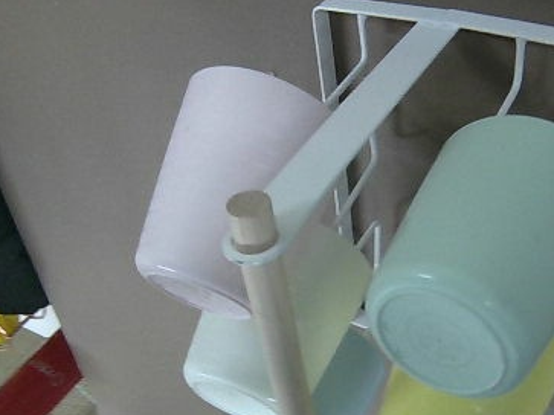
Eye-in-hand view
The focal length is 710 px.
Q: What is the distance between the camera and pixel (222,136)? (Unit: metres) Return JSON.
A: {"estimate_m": 0.276}
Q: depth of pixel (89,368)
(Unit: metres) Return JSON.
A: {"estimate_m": 0.823}
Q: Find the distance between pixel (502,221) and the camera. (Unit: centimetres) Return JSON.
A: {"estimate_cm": 21.4}
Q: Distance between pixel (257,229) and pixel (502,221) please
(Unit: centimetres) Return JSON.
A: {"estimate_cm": 7.5}
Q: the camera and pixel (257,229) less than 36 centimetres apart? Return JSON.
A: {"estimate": true}
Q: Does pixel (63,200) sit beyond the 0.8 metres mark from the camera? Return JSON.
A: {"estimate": false}
